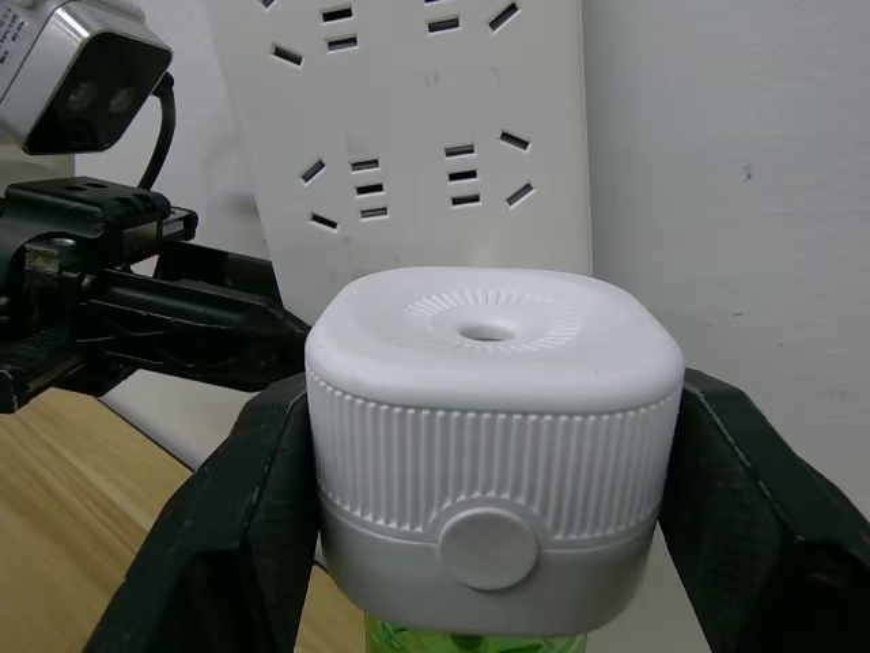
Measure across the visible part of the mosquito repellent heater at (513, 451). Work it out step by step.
Actual size ≈ 5.0 cm
Endpoints: (313, 445), (667, 457)
Size in pixels = √((667 − 313)² + (457 − 445)²) = 354 px
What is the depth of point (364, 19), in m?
0.112
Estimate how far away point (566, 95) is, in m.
0.118
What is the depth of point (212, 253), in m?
0.171
